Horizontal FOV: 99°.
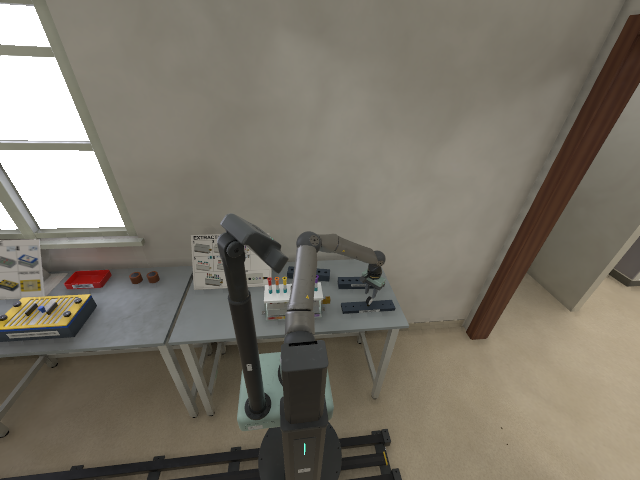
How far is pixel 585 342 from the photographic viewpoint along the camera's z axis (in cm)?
230.5

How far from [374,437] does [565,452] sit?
1.142 meters

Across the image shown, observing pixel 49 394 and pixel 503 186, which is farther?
pixel 49 394

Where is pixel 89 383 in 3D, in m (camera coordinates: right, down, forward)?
(-1.557, 0.969, 1.866)

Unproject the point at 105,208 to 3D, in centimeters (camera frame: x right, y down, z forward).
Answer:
(-119.0, -17.5, 153.2)

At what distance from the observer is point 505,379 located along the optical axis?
2007 millimetres

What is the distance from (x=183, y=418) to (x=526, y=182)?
8.343ft

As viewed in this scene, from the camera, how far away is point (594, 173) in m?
2.350

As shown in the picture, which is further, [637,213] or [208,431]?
[637,213]

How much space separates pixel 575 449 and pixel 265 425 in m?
1.966

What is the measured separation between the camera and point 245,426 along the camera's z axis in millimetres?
922

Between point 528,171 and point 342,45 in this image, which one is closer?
point 342,45

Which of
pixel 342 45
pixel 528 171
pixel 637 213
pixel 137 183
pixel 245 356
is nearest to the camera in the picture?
pixel 245 356

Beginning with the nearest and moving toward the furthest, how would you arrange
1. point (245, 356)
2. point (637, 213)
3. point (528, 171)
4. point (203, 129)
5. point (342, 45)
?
point (245, 356)
point (342, 45)
point (203, 129)
point (528, 171)
point (637, 213)

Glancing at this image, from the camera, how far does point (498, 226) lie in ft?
5.990

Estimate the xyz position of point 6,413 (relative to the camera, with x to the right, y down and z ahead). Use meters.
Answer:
(-1.925, 1.065, 1.696)

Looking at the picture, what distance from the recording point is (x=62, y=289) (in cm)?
148.8

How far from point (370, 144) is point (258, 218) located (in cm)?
73.4

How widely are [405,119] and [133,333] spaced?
5.424 ft

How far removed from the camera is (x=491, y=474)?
60.66 inches

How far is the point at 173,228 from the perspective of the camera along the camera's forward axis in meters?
1.560

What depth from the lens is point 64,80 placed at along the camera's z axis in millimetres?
1195

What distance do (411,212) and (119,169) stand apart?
1.584 metres
